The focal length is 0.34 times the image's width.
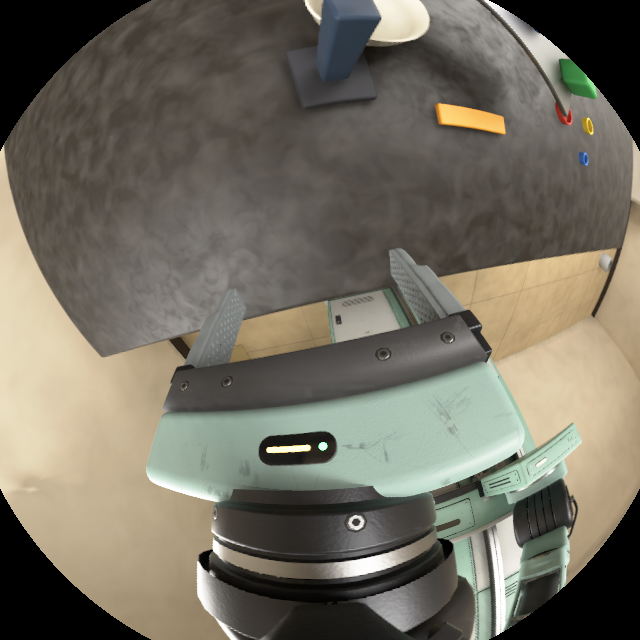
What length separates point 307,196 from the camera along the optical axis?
23.3cm

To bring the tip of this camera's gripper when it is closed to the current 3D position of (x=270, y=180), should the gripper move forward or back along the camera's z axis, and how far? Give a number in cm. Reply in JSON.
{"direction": "forward", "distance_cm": 6.7}

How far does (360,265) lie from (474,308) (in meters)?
1.56

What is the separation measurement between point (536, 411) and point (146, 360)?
3384 millimetres

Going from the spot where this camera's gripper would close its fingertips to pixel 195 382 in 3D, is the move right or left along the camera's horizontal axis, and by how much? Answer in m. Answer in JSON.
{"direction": "left", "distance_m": 0.040}

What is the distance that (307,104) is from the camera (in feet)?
0.49

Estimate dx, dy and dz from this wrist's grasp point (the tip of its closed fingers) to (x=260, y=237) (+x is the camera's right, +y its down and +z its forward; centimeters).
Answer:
(-7.2, -7.9, 11.4)

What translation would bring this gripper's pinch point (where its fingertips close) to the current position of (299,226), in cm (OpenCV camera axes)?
(-2.1, -9.0, 10.8)

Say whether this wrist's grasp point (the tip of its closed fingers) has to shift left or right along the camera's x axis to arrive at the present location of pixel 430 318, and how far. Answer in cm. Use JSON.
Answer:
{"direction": "right", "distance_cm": 5.6}

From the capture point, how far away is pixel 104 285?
275mm

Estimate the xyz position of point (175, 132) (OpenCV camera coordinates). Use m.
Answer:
(-0.178, -0.231, 0.154)

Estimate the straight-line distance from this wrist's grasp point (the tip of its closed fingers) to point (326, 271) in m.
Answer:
0.16

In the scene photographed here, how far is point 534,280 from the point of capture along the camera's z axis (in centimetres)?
120.5

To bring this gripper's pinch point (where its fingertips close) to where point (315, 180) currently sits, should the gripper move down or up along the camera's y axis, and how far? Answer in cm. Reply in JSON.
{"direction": "up", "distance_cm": 13.6}

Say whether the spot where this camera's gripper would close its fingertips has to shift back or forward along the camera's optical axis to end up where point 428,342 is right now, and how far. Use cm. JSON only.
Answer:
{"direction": "back", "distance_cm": 9.2}

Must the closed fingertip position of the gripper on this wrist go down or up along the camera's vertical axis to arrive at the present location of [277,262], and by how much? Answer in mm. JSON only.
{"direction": "up", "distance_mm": 51}

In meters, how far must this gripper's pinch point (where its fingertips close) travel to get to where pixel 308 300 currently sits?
0.18

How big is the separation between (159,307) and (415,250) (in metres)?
0.44

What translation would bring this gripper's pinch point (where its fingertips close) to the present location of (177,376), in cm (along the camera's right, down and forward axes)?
(-5.2, 5.1, -7.7)

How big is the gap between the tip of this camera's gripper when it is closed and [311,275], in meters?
0.16
